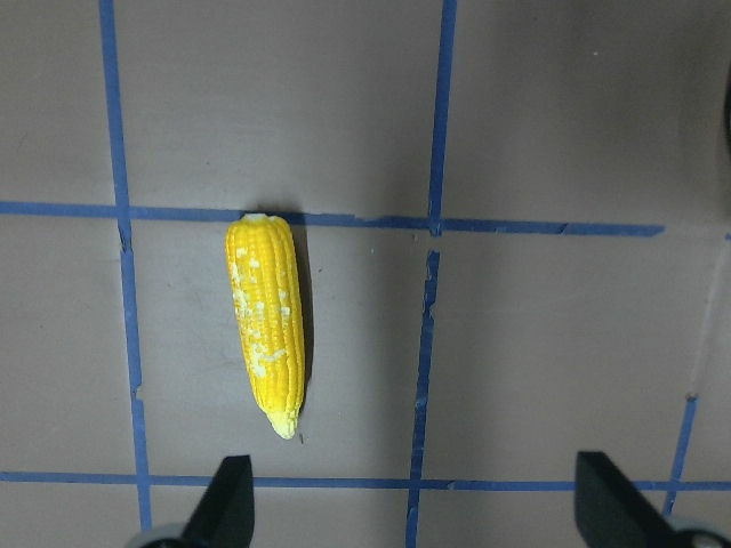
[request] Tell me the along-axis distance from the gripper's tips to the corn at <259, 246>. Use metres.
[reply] 0.216
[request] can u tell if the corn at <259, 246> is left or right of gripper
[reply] left
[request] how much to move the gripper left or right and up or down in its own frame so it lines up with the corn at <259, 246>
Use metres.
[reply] 0.090 to the left; 0.054 up
